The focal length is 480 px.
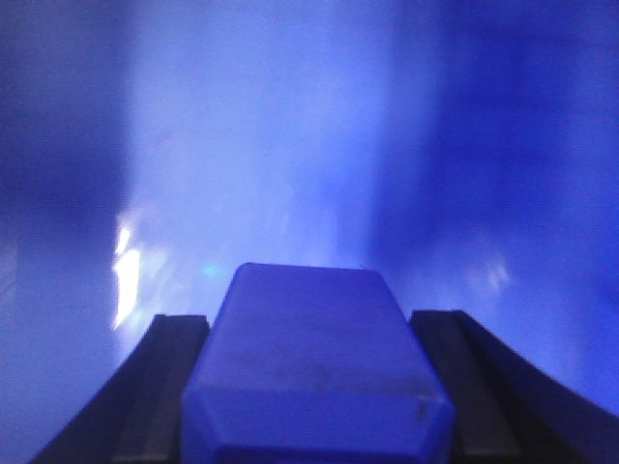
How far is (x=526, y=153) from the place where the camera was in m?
0.25

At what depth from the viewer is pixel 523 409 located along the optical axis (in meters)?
0.08

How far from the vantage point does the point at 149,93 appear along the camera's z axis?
0.765 feet

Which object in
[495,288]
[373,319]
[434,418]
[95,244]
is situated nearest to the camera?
[434,418]

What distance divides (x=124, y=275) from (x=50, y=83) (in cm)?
9.7

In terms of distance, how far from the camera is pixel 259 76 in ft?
0.78

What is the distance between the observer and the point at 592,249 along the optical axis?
25.2 centimetres

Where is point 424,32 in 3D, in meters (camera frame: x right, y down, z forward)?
(0.058, -0.093, 0.245)

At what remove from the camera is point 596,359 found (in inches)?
9.86

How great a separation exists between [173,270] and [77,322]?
5.2 cm

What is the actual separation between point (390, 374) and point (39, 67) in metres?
0.23

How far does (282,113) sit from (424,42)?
81 mm

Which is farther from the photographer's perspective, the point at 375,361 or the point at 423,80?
the point at 423,80

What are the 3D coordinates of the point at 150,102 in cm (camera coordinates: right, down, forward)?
(-7.7, -5.5, 23.3)

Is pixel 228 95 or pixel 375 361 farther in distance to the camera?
pixel 228 95

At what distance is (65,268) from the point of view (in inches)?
9.22

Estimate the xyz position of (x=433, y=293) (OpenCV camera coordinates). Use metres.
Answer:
(0.066, 0.041, 0.254)

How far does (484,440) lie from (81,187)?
0.705 ft

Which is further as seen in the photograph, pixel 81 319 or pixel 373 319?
pixel 81 319

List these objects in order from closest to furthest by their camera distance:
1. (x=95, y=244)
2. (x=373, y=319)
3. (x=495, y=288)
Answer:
1. (x=373, y=319)
2. (x=95, y=244)
3. (x=495, y=288)

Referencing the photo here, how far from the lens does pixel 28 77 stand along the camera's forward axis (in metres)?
0.23

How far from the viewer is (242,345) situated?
8.3 centimetres

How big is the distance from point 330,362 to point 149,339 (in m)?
0.04
